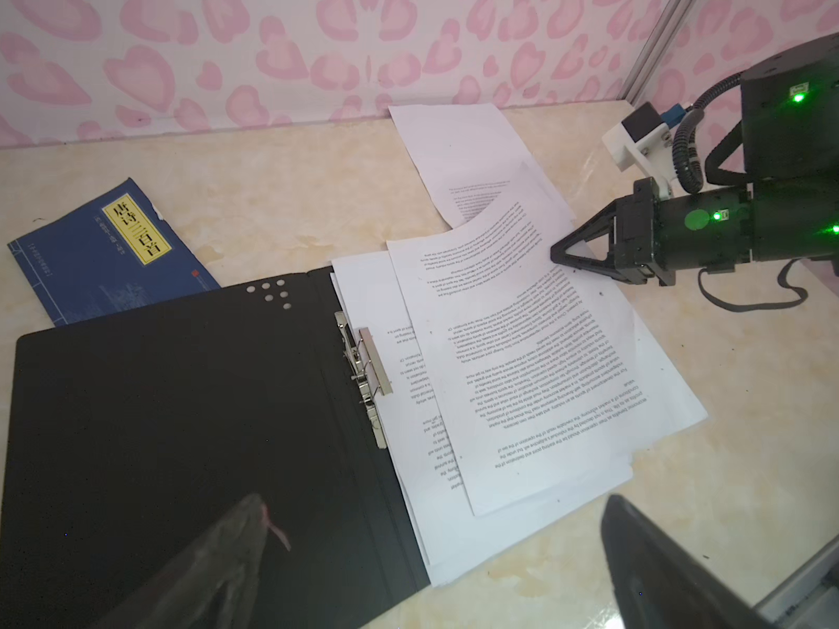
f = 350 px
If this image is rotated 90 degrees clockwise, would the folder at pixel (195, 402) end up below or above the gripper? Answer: above
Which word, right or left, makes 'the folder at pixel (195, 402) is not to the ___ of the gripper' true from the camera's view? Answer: right
